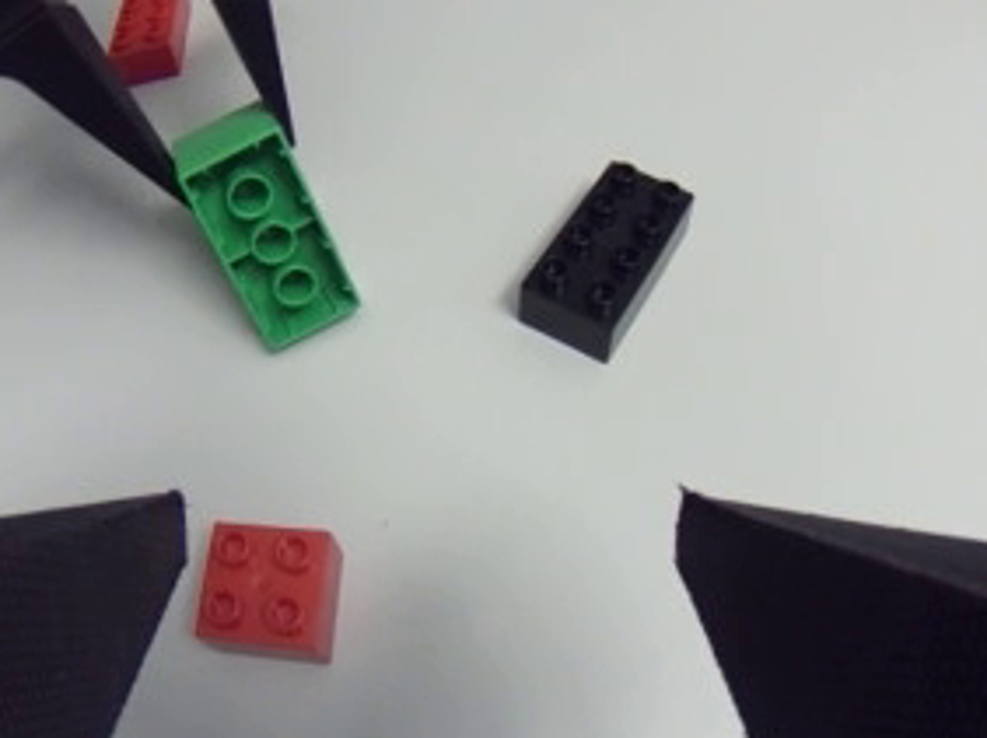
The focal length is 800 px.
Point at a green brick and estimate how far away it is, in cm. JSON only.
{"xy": [243, 187], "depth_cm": 22.0}
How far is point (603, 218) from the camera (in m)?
0.245
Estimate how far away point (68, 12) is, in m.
0.202
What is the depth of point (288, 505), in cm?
21.7
